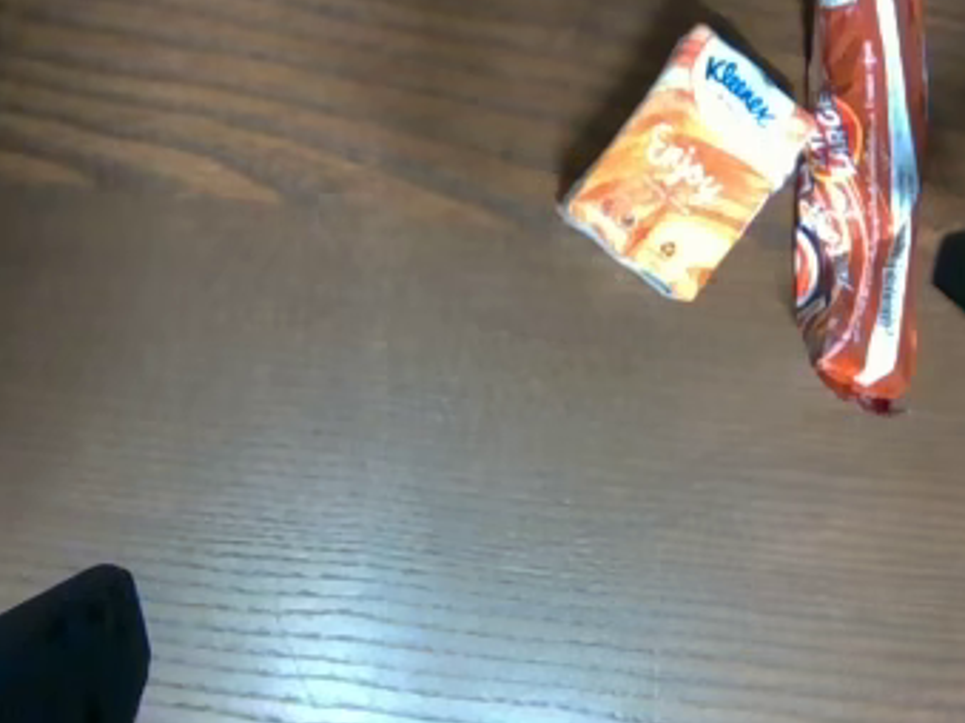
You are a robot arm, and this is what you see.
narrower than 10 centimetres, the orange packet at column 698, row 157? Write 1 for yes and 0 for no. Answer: 1
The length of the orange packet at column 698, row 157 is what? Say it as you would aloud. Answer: Seven centimetres.
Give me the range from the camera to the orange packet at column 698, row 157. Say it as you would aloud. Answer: Twenty-nine centimetres.
